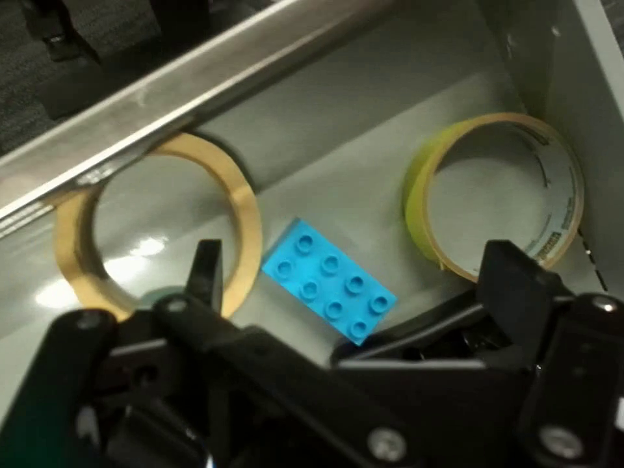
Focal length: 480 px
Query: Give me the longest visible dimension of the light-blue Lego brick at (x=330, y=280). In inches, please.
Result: About 2.6 in.
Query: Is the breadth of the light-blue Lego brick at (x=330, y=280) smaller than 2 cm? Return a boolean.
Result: False
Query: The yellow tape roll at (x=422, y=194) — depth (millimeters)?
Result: About 221 mm.
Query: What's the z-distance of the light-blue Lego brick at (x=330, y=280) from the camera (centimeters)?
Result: About 23.4 cm.
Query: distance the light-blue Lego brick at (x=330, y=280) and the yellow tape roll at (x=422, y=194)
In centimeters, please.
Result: About 5.9 cm.
